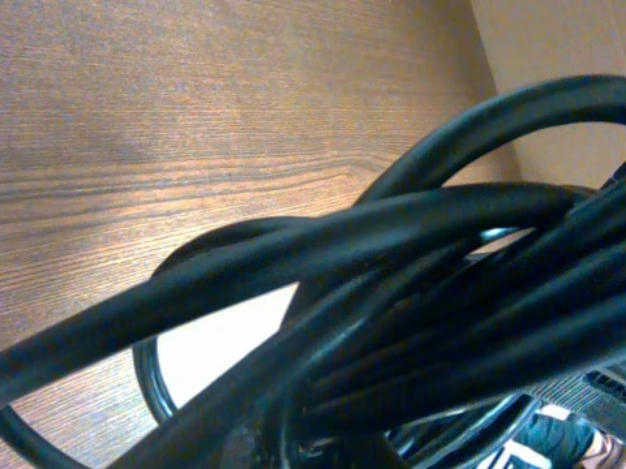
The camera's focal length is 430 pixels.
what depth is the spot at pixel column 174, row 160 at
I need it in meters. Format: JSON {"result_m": 0.297}
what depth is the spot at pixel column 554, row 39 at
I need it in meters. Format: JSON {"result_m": 0.680}
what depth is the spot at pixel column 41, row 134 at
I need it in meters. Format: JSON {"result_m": 0.242}
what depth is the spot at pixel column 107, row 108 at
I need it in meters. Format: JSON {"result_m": 0.271}
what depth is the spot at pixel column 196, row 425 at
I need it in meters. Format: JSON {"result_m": 0.072}
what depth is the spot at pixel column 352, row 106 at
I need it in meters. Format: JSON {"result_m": 0.451}
